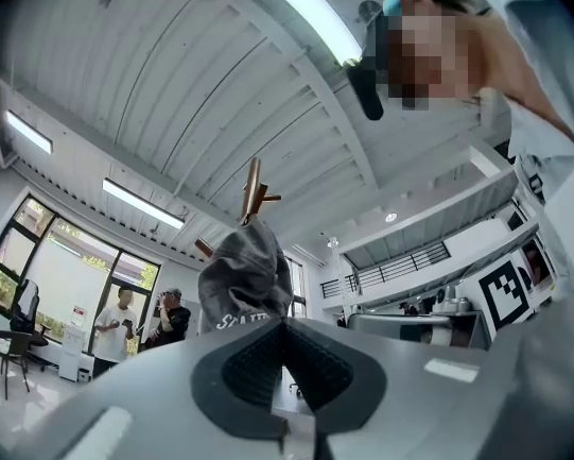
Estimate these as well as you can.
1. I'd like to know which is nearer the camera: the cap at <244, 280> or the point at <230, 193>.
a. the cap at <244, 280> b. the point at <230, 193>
a
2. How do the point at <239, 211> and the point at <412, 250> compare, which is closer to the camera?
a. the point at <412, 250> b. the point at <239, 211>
a
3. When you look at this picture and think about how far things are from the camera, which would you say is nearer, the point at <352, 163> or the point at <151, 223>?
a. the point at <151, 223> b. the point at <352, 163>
b
